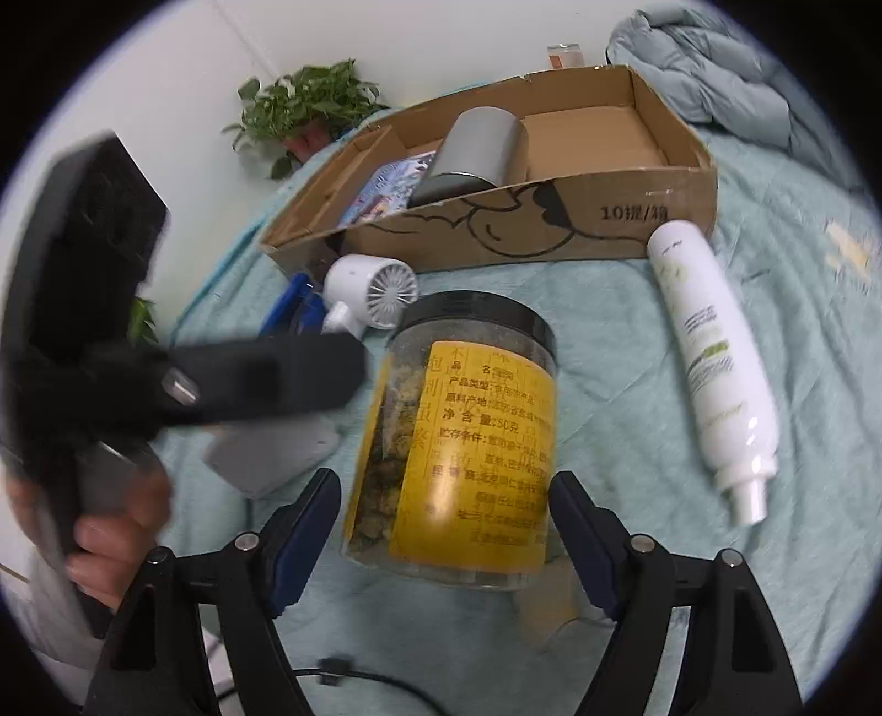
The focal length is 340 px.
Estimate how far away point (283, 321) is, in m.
0.27
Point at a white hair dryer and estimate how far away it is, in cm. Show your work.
Location: (375, 291)
Edge pixels: (366, 327), (375, 256)
Size in pixels = √((375 − 366)² + (327 − 256)²) = 72 px
Real size ≈ 5.0 cm
Depth = focal length × real size / size in pixels = 340 × 5.0 / 72 = 23.6 cm
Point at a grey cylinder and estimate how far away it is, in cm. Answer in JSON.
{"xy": [473, 148], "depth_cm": 21.1}
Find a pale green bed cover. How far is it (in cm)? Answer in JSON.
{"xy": [654, 440], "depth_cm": 13.9}
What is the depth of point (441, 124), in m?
0.43
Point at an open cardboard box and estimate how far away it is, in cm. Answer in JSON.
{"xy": [551, 220], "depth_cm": 18.1}
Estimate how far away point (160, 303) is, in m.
0.67
